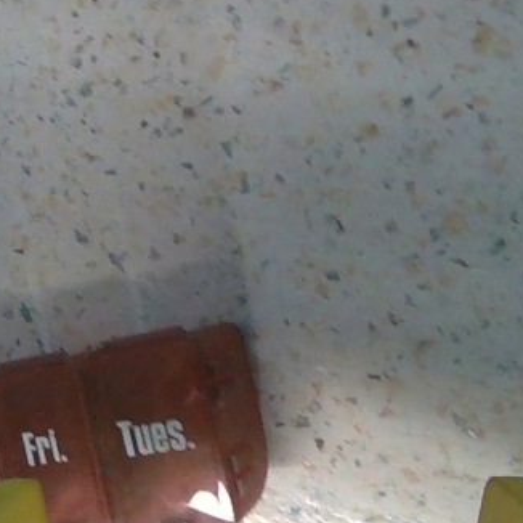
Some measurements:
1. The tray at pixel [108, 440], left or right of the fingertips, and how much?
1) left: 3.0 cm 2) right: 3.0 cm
1)
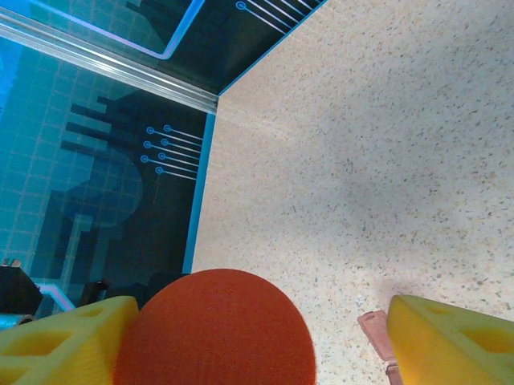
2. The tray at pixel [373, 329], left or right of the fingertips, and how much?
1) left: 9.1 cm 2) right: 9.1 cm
2)
